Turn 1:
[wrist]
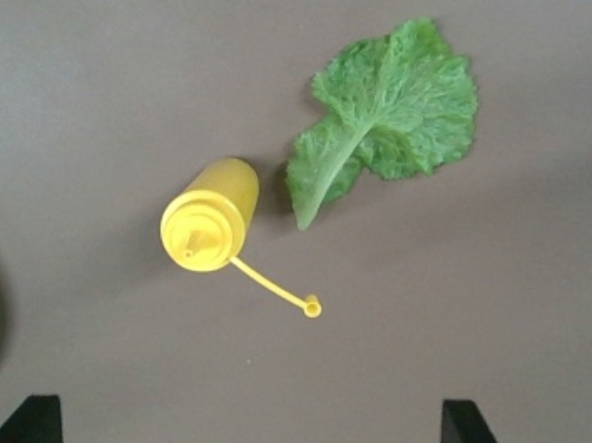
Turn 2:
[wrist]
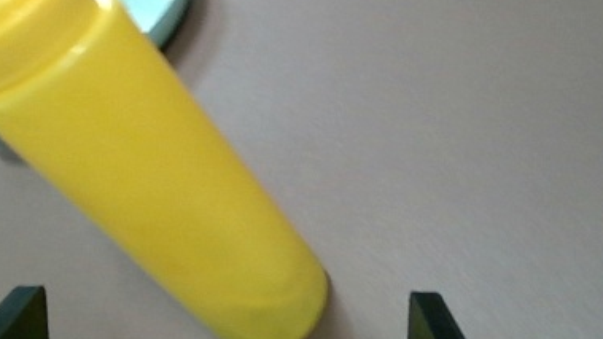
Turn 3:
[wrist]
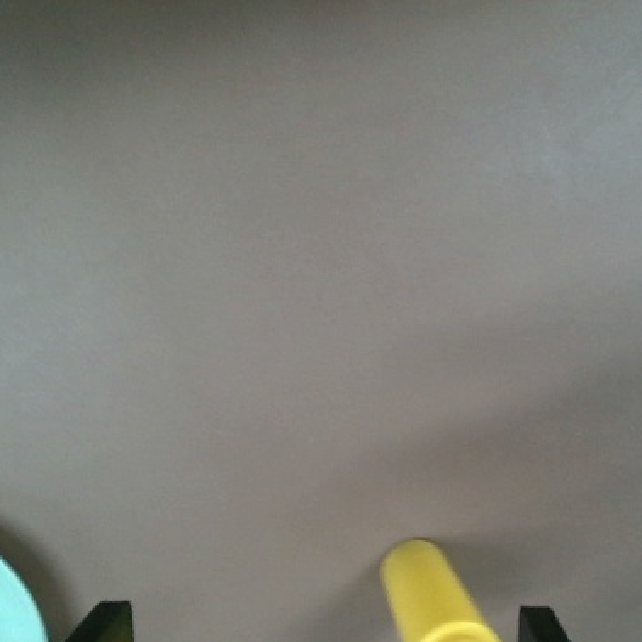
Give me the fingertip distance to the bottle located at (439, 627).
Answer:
About 197 mm
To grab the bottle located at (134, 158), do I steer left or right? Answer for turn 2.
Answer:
Left
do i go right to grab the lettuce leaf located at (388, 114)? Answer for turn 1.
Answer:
Yes
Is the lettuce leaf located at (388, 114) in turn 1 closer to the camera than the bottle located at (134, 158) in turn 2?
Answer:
No
